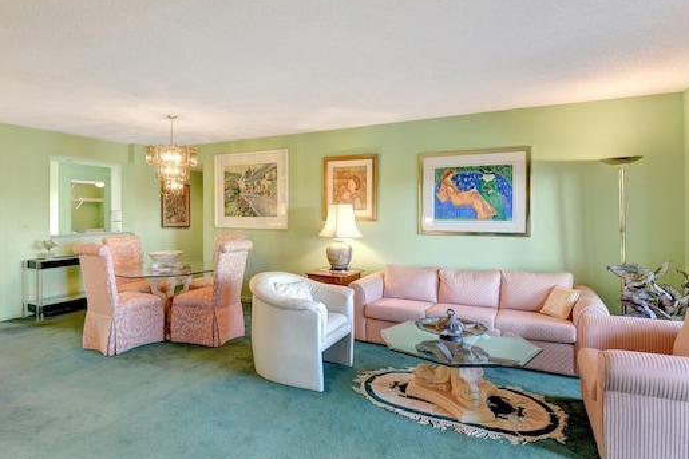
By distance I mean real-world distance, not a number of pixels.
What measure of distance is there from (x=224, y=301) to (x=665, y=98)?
468 cm

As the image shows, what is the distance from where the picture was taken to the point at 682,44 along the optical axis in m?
2.97

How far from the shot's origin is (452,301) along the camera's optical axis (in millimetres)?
4337

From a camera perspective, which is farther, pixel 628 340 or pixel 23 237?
pixel 23 237

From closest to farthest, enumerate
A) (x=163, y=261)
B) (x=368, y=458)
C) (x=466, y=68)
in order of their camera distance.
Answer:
(x=368, y=458) → (x=466, y=68) → (x=163, y=261)

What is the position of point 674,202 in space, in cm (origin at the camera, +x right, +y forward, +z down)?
(308, 406, -24)

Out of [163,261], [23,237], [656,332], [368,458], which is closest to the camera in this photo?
[368,458]

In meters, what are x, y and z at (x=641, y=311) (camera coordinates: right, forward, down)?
(2.45, 3.53, 0.68)

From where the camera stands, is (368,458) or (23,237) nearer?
(368,458)

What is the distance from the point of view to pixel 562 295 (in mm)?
3795

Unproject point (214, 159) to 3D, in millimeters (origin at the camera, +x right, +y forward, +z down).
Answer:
(-2041, 6355, -1082)

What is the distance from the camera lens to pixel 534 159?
4478mm

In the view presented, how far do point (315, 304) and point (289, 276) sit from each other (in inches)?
29.4

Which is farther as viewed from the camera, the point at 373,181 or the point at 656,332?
the point at 373,181

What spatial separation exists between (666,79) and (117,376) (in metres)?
5.24

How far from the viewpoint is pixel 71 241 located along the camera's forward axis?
5726 millimetres

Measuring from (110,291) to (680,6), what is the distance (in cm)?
466

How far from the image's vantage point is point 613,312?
4.25 metres

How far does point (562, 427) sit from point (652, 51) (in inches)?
104

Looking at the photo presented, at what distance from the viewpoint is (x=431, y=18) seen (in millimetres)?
2478

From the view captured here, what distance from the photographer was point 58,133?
5460 millimetres

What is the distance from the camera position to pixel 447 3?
232 centimetres

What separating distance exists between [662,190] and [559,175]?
2.85ft
